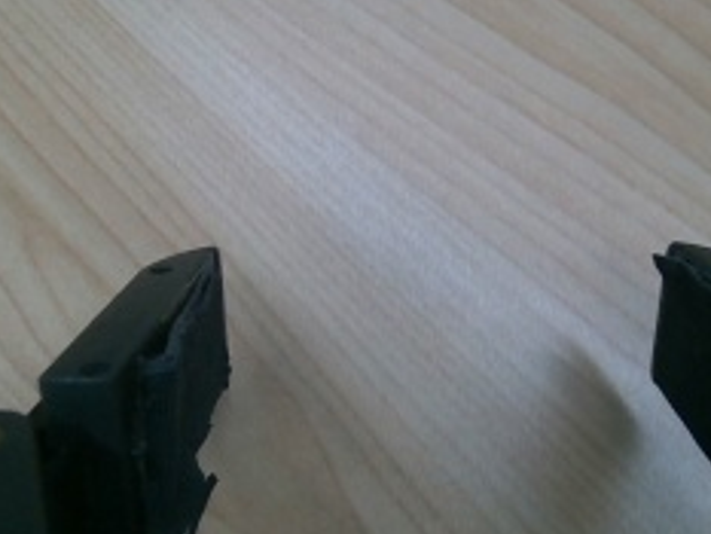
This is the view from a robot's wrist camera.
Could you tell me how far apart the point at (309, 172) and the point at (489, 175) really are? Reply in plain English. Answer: roughly 1.4 inches
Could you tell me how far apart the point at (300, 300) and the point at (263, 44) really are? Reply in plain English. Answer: roughly 2.3 inches
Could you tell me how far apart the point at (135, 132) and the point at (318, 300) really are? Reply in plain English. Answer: roughly 1.9 inches
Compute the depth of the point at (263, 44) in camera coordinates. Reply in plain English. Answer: Its depth is about 5.4 inches.
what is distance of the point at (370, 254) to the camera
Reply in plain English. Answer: 4.7 inches or so.
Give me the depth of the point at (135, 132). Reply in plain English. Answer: Roughly 5.0 inches.
